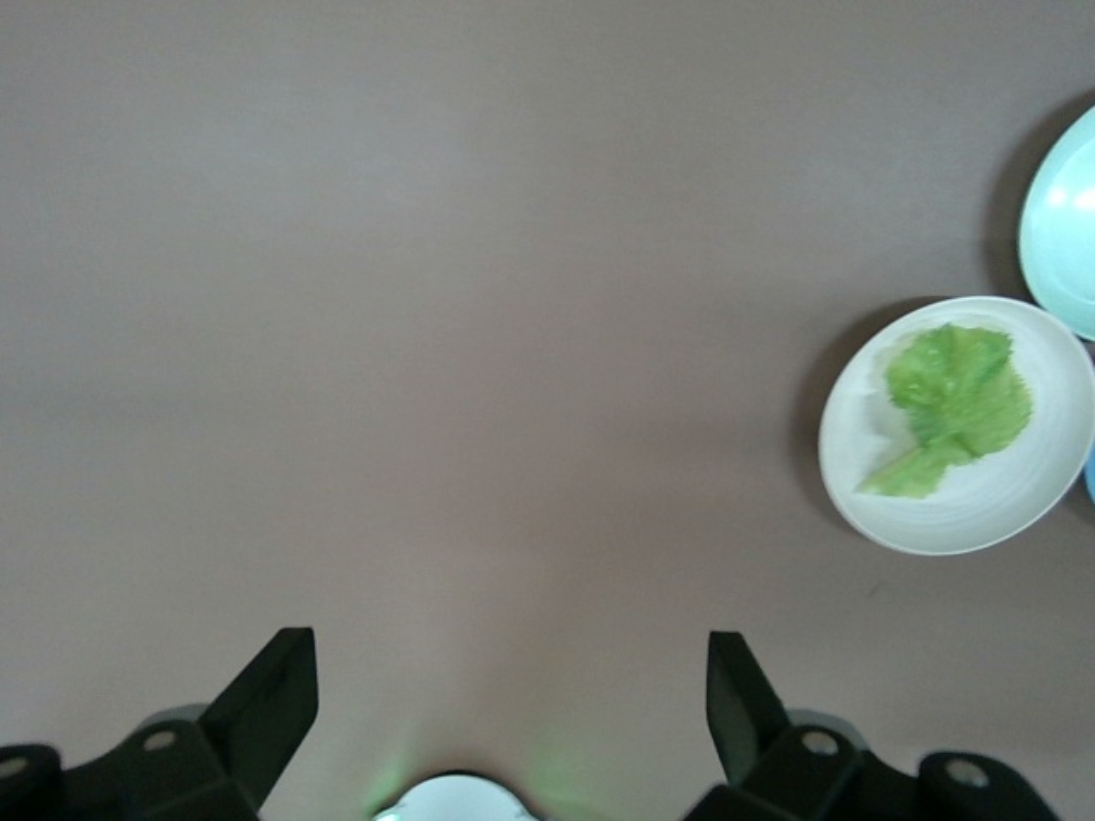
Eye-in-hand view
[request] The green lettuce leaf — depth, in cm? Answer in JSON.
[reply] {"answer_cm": 53.6}
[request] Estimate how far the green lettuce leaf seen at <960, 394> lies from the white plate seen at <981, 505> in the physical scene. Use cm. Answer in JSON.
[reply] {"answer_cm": 10.8}
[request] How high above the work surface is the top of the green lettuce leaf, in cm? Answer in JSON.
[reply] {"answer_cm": 2.5}
